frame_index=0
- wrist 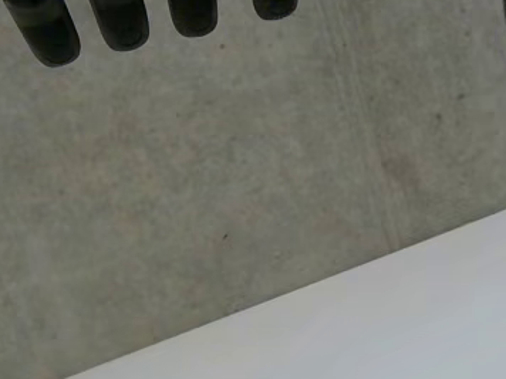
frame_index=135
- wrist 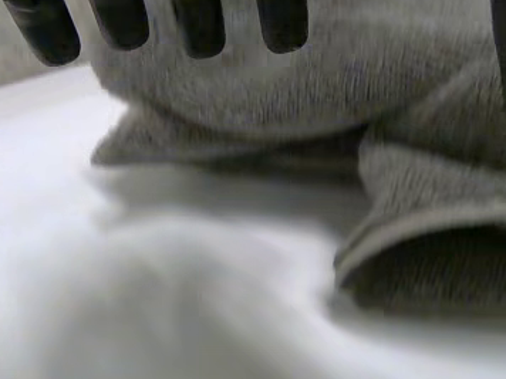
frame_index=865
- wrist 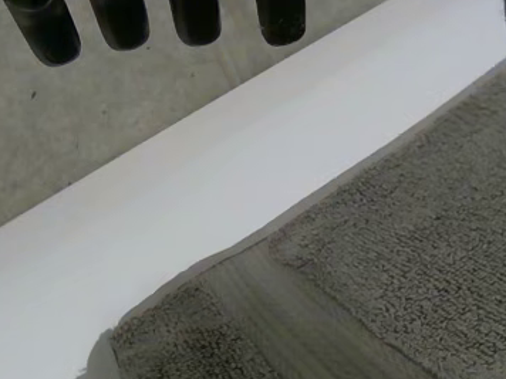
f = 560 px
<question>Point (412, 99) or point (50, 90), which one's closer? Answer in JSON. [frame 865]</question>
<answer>{"result": "point (412, 99)"}</answer>
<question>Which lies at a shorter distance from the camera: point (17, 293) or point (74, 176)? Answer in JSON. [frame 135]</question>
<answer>{"result": "point (17, 293)"}</answer>
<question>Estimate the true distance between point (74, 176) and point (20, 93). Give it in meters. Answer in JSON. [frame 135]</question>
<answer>{"result_m": 0.284}</answer>
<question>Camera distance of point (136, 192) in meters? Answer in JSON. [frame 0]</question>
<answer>{"result_m": 0.679}</answer>
